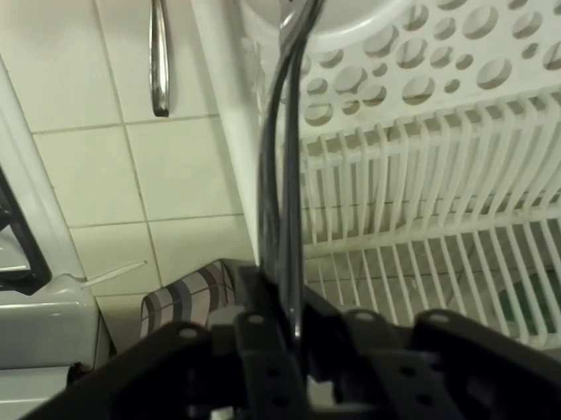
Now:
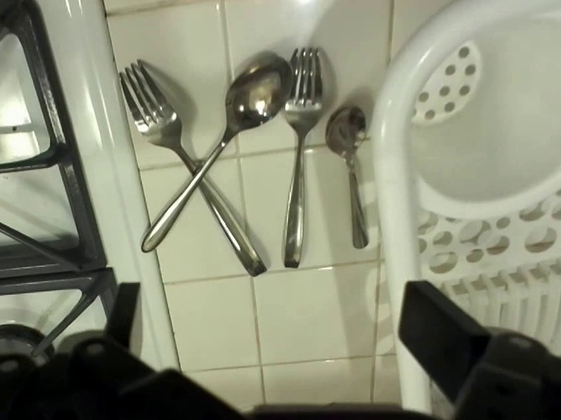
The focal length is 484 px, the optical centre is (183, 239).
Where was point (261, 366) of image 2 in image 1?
[148, 222]
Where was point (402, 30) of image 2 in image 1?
out of view
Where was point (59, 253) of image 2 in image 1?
out of view
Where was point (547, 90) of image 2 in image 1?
out of view
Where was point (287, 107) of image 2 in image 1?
out of view
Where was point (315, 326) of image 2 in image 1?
[196, 182]
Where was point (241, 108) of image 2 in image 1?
out of view
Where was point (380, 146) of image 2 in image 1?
out of view
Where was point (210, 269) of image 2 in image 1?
[79, 118]
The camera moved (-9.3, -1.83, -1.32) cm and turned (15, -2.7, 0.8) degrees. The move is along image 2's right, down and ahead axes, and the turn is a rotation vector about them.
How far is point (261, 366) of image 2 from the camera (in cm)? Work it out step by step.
In image 1: (148, 222)
Lens distortion: small
Without the rotation = (148, 222) rotated by (-15, 2.7, -0.8) degrees = (171, 351)
Parallax in x = 171 - 261 = -90 px
Pixels from centre = 171 - 183 = -12 px
Depth = (focal length * move right - pixels from centre * move ahead) / parallax = (484 * (-9.3) - (-12) * (-1.32)) / (-90) = (-4501.2 - 15.84) / (-90) = -4517.04 / (-90) = 50.2 cm
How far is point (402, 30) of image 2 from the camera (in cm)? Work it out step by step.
In image 1: out of view, so can't triangulate
Estimated depth ~ 33.2 cm
